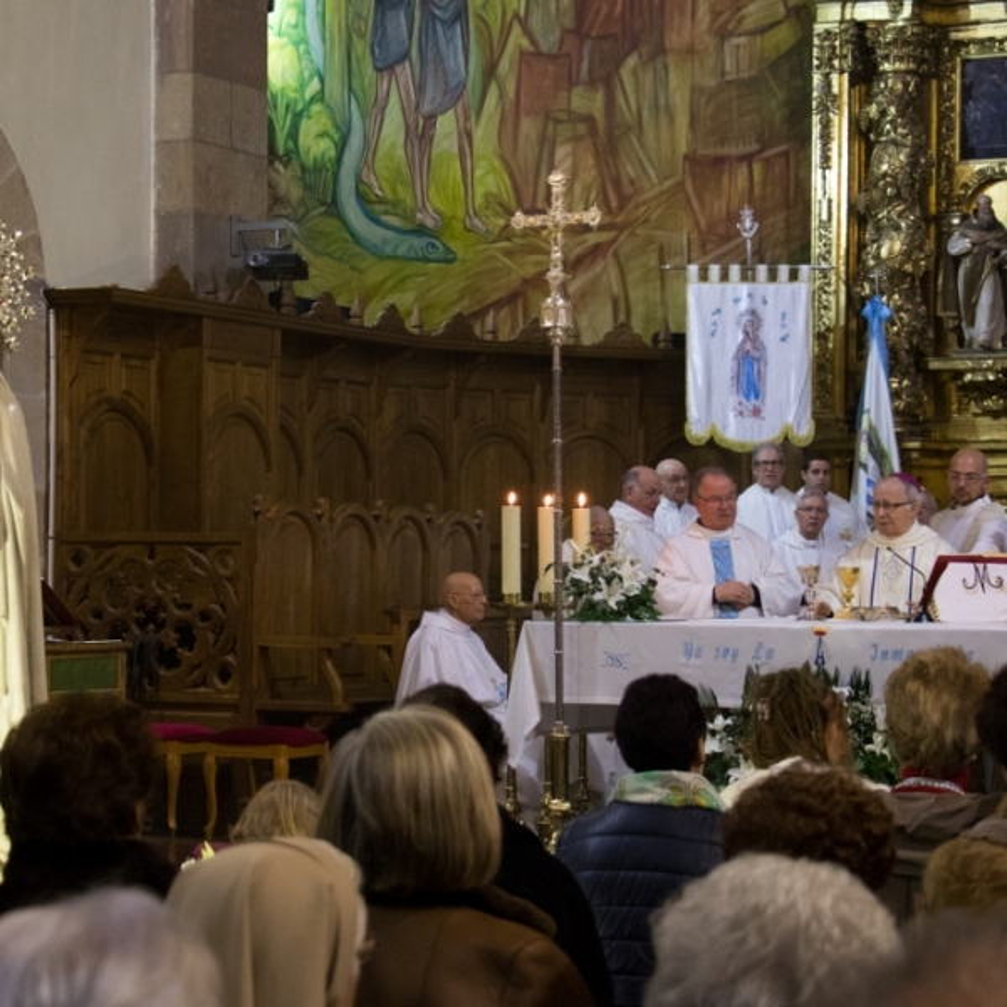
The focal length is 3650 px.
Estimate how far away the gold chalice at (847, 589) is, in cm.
1623.3
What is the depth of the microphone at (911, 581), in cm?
1731.8
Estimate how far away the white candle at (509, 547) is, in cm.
1321.2
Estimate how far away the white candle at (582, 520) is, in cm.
1438.5
